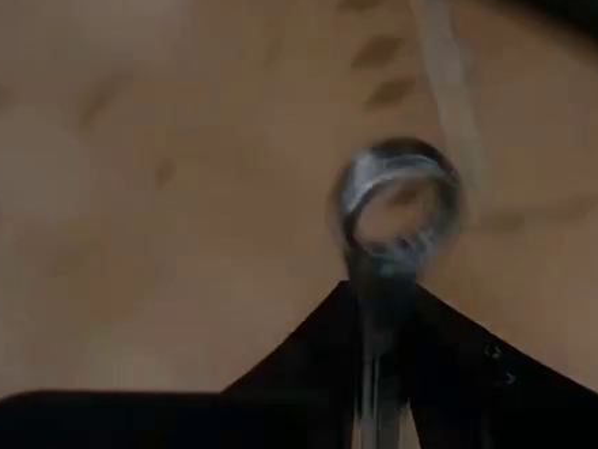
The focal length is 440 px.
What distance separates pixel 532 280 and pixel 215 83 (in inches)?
6.10

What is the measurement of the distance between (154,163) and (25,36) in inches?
3.93

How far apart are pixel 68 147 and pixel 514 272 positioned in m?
0.188

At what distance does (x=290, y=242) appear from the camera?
17.0cm

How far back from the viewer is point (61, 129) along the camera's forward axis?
0.196 m

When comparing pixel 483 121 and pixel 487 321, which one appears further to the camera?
pixel 483 121

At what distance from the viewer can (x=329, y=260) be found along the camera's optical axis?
0.167m

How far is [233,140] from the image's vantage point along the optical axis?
0.617ft

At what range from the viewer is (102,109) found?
0.652 feet

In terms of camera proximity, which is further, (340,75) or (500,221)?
(340,75)

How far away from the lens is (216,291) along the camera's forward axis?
16.6 cm

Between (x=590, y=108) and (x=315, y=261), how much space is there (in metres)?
0.136

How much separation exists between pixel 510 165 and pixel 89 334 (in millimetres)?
174

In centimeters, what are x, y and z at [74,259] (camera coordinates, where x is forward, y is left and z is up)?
(17.5, 8.6, -1.3)

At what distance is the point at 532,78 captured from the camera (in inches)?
7.38

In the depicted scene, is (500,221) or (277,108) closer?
(500,221)

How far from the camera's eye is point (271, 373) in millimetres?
62

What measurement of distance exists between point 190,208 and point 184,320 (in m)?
0.044

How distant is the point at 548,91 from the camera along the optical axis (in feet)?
0.605

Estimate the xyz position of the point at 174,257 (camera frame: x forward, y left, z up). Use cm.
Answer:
(17.2, 4.7, -1.3)

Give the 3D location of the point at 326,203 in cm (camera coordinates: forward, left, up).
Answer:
(17.5, -1.1, 0.8)

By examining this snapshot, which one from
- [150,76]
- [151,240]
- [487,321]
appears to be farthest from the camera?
[150,76]

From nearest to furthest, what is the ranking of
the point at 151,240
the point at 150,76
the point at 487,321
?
the point at 487,321 < the point at 151,240 < the point at 150,76
